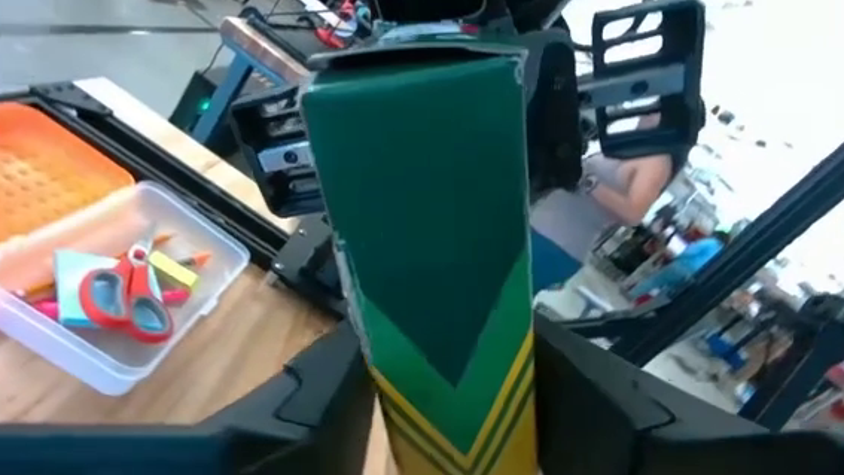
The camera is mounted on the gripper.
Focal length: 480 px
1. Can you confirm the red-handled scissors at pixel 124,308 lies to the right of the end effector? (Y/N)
N
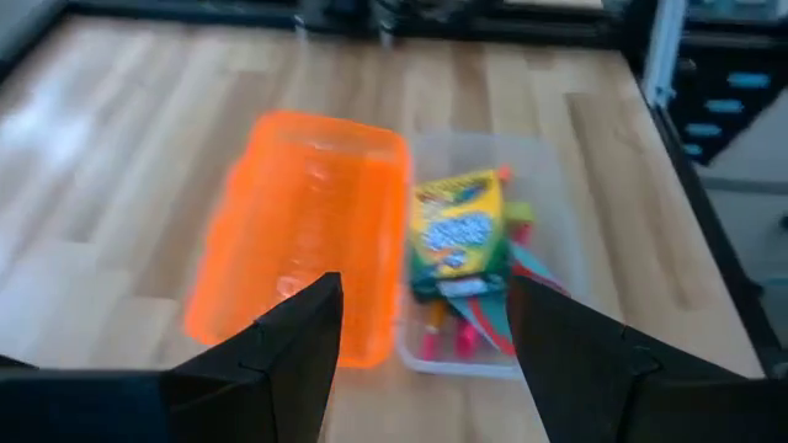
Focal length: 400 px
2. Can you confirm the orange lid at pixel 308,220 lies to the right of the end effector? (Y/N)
N
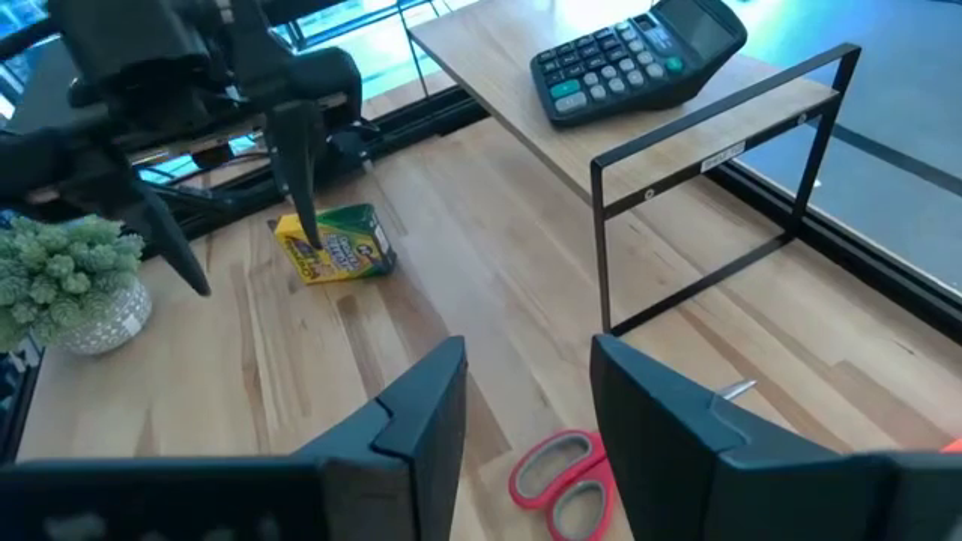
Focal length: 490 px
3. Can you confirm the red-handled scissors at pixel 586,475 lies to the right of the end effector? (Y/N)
Y
